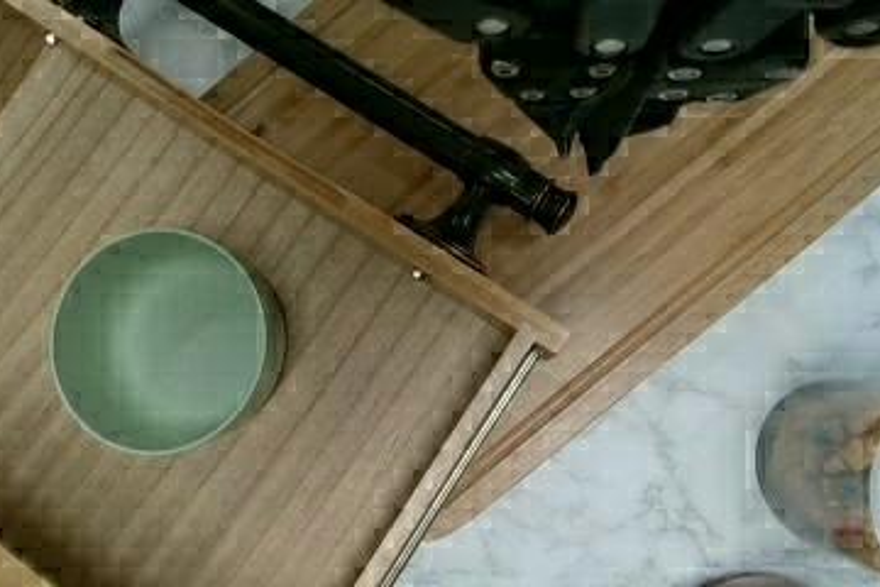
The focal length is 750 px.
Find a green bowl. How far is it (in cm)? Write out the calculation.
Position in the image: (162, 338)
Opposite edges: (115, 242), (212, 437)
Size in the image = √((212 − 115)² + (437 − 242)²) = 218 px
Real size ≈ 11.6 cm
Distance from the camera = focal length × real size ÷ size in the image = 750 × 11.6 ÷ 218 = 39.9 cm
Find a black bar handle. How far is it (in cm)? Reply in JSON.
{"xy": [394, 111], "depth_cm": 37.7}
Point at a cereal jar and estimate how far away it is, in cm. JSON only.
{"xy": [847, 478], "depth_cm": 31.0}
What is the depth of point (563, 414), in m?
0.42
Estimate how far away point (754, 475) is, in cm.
41.8
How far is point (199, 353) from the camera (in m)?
0.43
